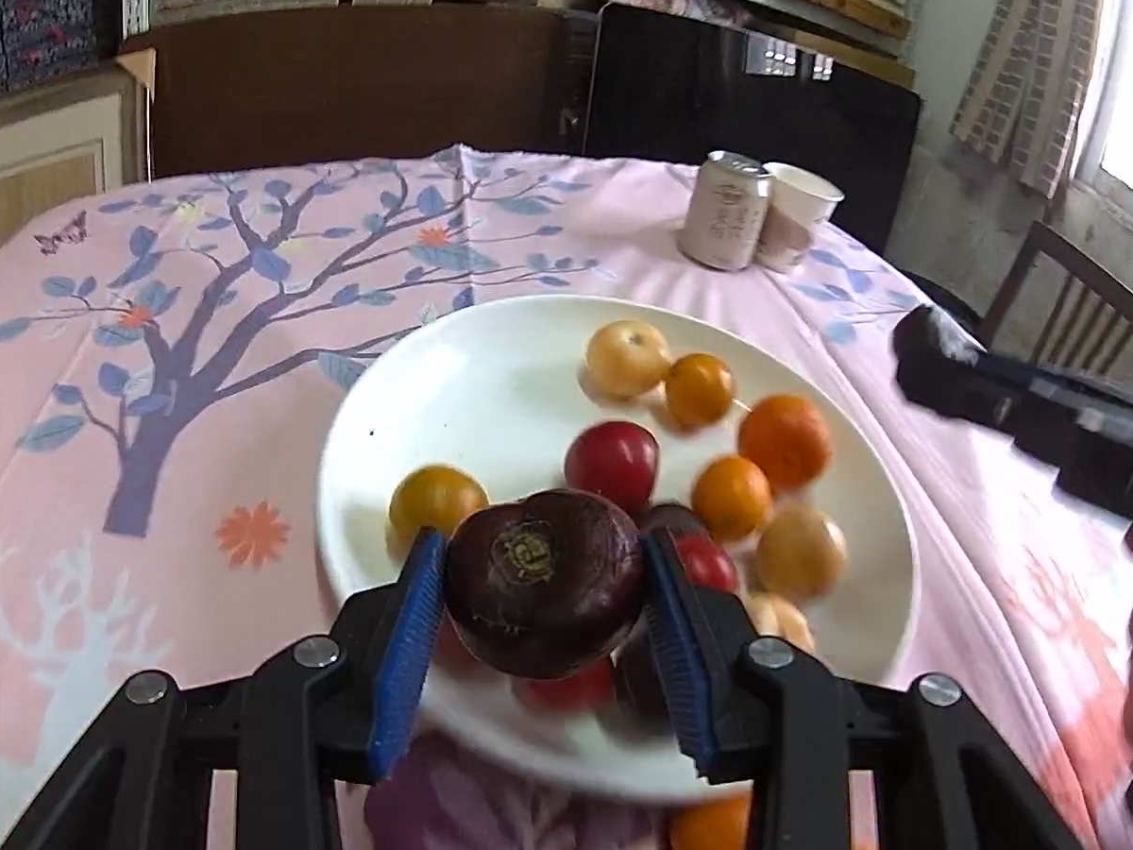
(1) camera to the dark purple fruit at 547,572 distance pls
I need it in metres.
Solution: 0.108
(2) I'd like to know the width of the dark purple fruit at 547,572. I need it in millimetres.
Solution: 39
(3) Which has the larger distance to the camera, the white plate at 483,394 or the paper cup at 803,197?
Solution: paper cup
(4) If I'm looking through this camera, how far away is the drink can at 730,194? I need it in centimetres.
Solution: 42.7
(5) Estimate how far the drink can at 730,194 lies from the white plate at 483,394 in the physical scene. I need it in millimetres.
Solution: 280
